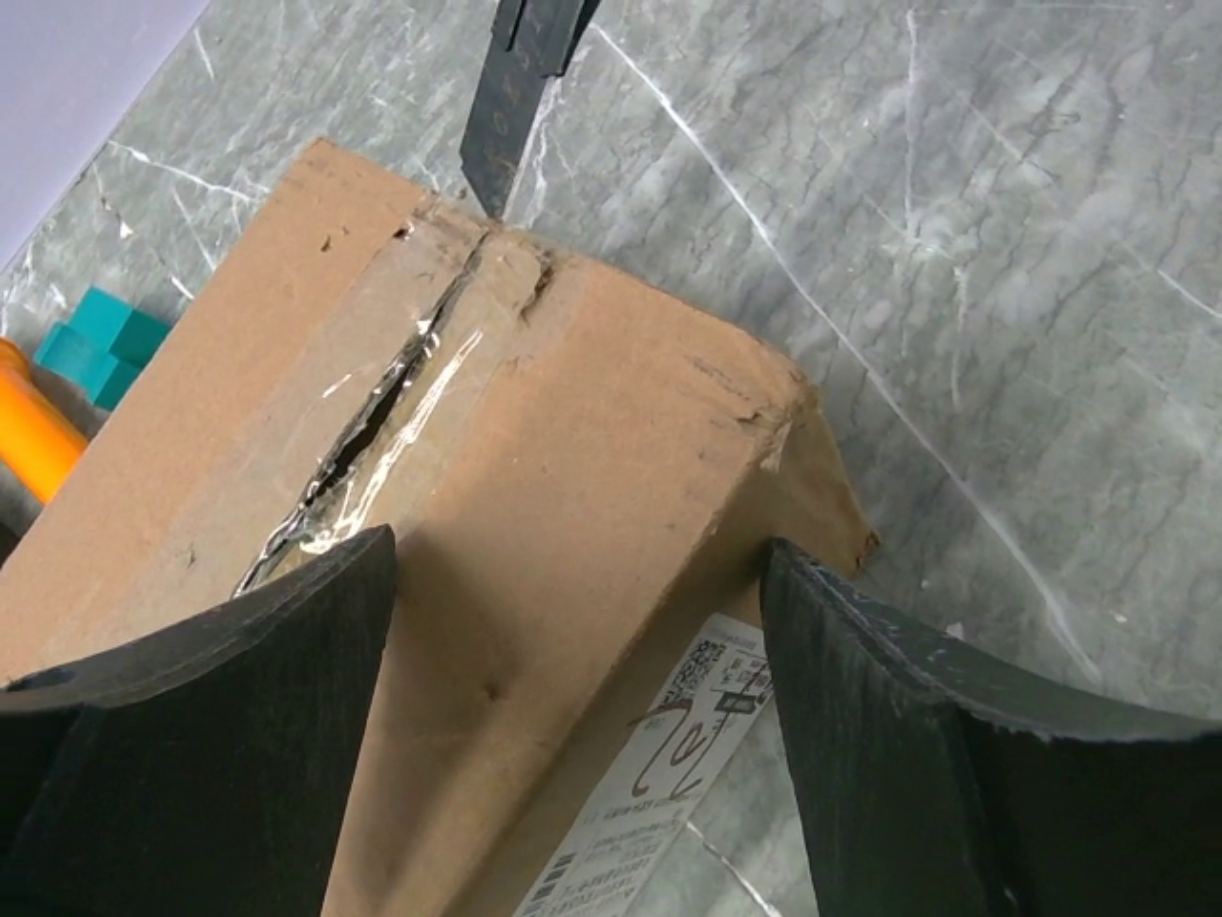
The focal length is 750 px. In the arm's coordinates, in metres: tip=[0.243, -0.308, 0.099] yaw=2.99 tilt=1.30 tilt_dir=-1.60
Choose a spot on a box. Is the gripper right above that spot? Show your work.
Box: at (587, 463)
Where the gripper would land: (578, 552)
Offset right in the image ≈ 0.011 m
Offset up in the image ≈ 0.010 m
Image right, in the arm's axes = (cos(yaw), sin(yaw)) = (cos(2.99), sin(2.99)) = (-0.989, 0.151)
Image up, in the arm's axes = (-sin(yaw), cos(yaw)) = (-0.151, -0.989)
Move = offset right × image right + offset up × image up = 0.011 × (-0.989, 0.151) + 0.010 × (-0.151, -0.989) = (-0.012, -0.008) m
New position = tip + move = (0.243, -0.308) + (-0.012, -0.008) = (0.231, -0.316) m
Distance to move = √((-0.012)² + (-0.008)²) = 0.014 m
Lined up (within 0.02 m)? 0.014 < 0.02, so yes
